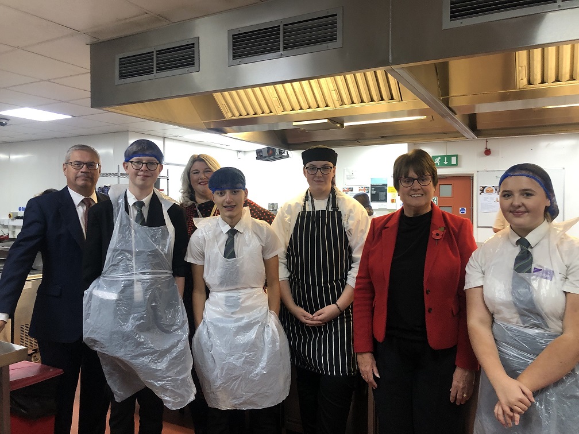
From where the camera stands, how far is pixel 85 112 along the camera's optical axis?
5176 millimetres

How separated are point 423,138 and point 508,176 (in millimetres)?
1139

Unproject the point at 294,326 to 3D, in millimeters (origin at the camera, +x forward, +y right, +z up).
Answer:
(2152, 24, -540)

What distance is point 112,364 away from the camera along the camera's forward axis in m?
1.94

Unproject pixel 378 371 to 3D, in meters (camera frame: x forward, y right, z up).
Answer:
(1.75, 0.35, -0.61)

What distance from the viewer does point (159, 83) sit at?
2.27m

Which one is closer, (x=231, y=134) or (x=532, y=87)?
(x=532, y=87)

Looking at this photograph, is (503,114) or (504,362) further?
(503,114)

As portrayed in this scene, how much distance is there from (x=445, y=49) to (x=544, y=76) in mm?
576

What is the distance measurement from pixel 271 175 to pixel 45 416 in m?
6.63

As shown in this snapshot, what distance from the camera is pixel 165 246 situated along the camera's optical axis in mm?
1961

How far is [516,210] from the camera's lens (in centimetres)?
139

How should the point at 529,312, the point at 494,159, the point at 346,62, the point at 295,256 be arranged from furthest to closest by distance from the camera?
the point at 494,159 > the point at 295,256 > the point at 346,62 > the point at 529,312

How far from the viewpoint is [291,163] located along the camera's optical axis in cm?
819

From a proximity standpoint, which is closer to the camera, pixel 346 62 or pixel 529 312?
pixel 529 312

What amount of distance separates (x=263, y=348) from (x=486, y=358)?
0.94 m

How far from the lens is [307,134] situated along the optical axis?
265 centimetres

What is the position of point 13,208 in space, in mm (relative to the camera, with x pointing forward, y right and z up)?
(7941, -5002, 161)

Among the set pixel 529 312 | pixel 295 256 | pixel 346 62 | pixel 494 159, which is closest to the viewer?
pixel 529 312

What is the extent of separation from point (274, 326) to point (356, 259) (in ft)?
1.61

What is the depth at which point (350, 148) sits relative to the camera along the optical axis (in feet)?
23.5

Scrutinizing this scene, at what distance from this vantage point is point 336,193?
2.16 metres

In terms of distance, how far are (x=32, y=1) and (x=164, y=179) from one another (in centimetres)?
525
